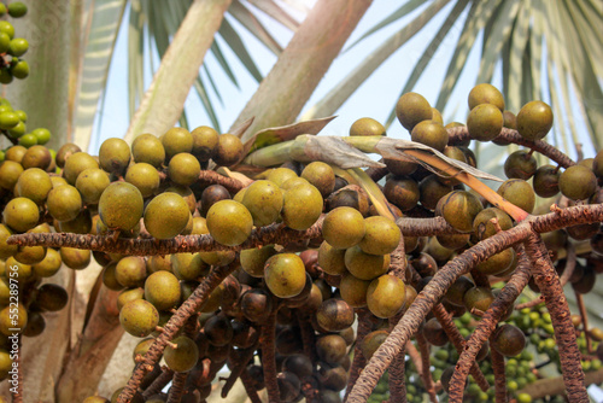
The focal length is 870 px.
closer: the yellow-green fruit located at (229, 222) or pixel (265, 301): the yellow-green fruit located at (229, 222)
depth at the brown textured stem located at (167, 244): 668 millimetres
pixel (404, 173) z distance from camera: 791 millimetres
